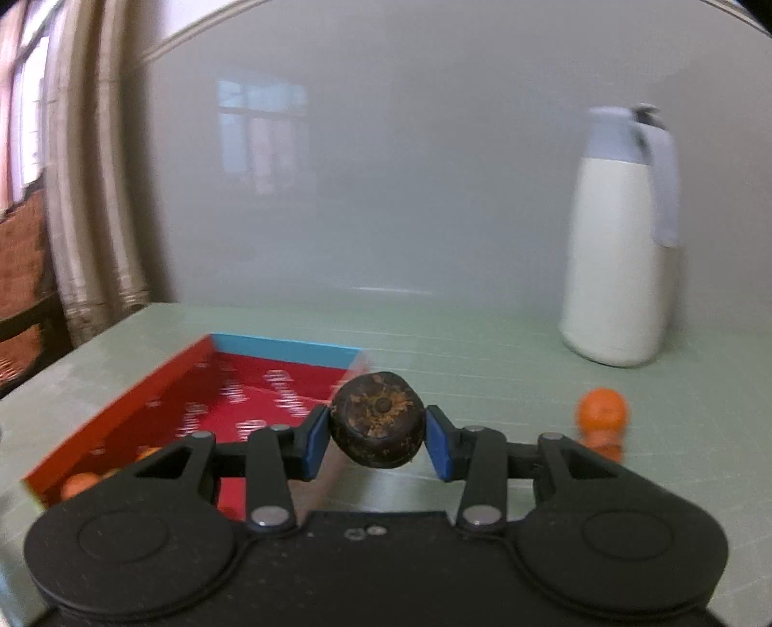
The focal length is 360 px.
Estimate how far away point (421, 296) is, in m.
0.479
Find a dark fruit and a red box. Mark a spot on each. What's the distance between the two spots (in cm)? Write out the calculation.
Dark fruit: at (378, 427), depth: about 11.7 cm
Red box: at (159, 401), depth: about 25.3 cm
Gap in the image plane: about 18.3 cm
Depth gap = 25.3 - 11.7 = 13.6 cm
Straight-line distance = sqrt(gap in the image plane^2 + depth gap^2) = sqrt(18.3^2 + 13.6^2) = 22.8 cm
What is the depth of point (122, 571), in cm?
3.4
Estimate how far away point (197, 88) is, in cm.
45.2
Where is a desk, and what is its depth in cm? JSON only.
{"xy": [483, 367], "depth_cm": 34.0}
